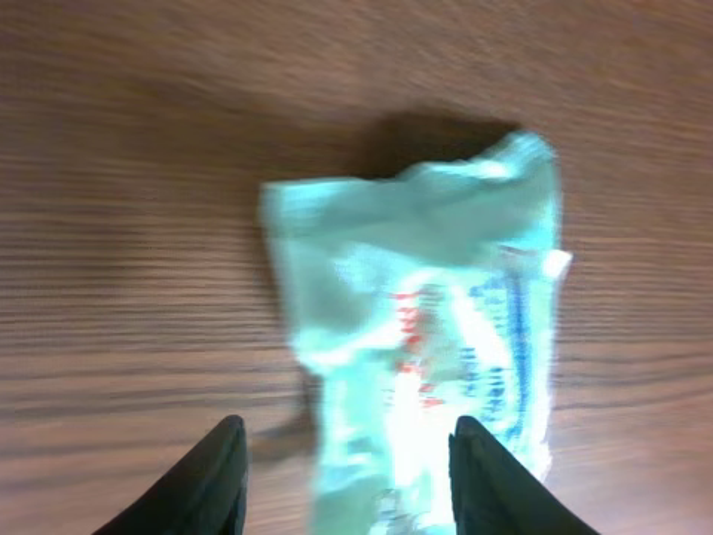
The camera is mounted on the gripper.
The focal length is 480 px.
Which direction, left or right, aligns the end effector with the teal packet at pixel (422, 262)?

Right.

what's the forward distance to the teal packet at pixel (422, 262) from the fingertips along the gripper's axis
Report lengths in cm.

2.5 cm.

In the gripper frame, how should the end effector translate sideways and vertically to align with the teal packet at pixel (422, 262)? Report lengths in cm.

1.7 cm right, 2.8 cm up.

